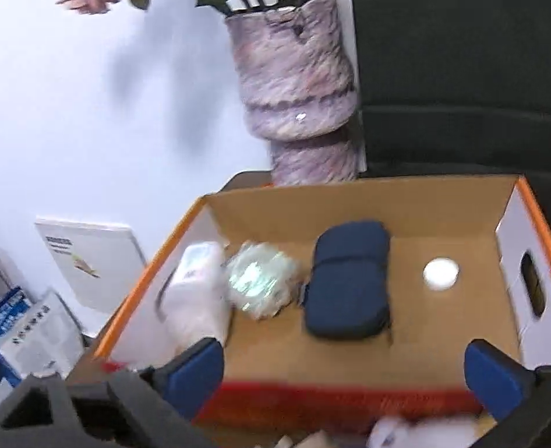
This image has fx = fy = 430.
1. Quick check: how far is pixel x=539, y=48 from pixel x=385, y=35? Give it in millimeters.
144 mm or so.
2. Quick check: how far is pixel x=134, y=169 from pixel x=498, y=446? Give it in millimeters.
818 mm or so.
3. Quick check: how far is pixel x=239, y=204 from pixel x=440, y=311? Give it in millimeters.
229 mm or so.
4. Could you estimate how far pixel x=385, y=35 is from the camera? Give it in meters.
Roughly 0.370 m.
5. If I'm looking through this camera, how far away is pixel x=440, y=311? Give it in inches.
Its depth is about 13.2 in.
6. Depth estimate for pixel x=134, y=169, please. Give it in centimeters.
The depth is 80.1 cm.
